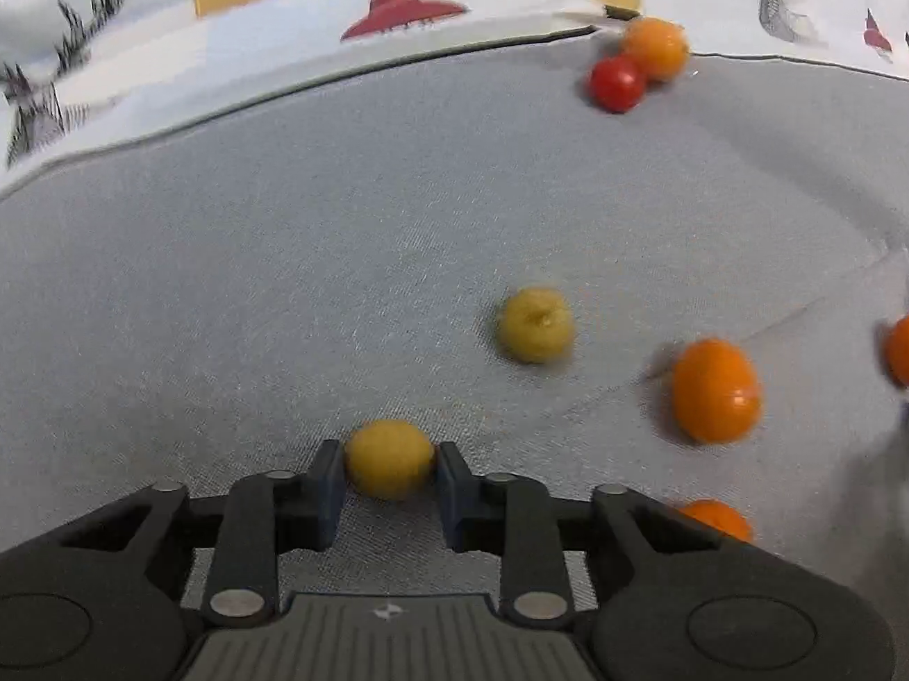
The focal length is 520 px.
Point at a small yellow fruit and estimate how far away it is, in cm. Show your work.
Position in the image: (389, 457)
Edges: (389, 419), (389, 500)
Size in the image = 500 - 419 = 81 px
Real size ≈ 2.3 cm
Depth = focal length · real size / size in the image = 520 · 2.3 / 81 = 14.8 cm
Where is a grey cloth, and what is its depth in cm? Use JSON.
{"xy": [207, 300], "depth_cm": 19.3}
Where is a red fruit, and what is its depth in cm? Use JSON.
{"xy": [616, 81], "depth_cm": 22.8}
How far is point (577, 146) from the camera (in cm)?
22.6
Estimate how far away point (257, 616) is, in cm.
5.7
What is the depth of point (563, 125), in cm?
23.2
